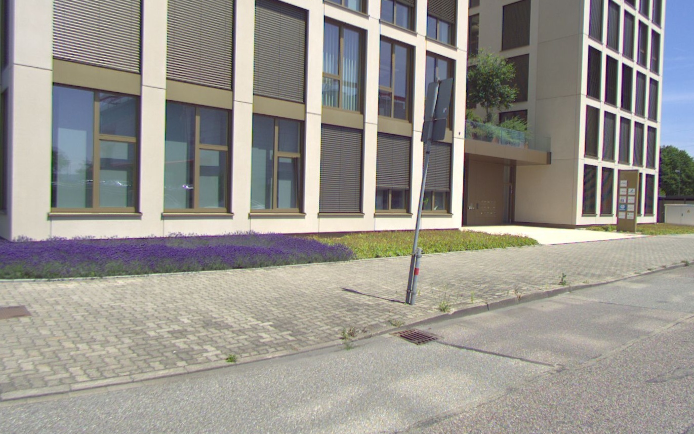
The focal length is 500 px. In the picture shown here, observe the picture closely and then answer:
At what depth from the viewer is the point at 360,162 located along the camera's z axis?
1847cm

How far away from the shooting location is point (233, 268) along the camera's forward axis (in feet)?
35.0

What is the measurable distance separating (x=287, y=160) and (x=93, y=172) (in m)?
6.19

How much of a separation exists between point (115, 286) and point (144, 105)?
6.47 m

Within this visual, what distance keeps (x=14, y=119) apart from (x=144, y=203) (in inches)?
134

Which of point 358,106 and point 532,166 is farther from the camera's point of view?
point 532,166

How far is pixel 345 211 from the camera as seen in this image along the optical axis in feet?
59.6

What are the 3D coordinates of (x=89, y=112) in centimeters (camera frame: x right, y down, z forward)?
(-655, -256, 1265)

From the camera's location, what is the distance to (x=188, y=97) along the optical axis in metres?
13.9

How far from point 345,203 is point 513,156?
47.1 ft

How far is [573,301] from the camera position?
29.1ft

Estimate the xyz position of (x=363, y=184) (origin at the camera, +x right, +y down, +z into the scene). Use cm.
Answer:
(61, -116, 1847)

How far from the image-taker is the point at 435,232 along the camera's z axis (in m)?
18.6

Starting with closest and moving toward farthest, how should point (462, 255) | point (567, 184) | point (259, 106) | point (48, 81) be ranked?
point (48, 81), point (462, 255), point (259, 106), point (567, 184)

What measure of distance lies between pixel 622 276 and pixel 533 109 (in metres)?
22.7

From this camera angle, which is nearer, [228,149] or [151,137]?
[151,137]

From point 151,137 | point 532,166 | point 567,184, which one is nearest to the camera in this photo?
point 151,137

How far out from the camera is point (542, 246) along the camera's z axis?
17.8 metres

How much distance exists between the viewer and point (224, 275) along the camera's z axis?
971 centimetres

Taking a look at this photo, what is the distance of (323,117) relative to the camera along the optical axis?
17.2 meters

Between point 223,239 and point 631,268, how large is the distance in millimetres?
10887

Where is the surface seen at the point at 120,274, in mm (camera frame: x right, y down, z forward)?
(-4079, 995, 9003)
